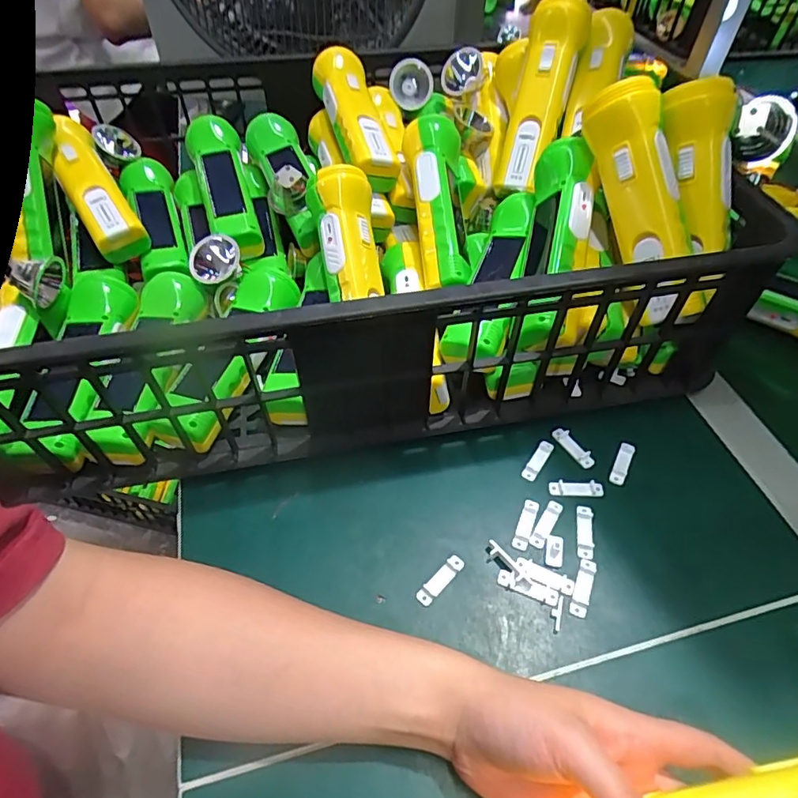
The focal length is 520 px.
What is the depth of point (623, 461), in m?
0.374
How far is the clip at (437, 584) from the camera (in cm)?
32.4
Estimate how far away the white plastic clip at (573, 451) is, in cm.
38.6
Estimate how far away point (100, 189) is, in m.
0.453
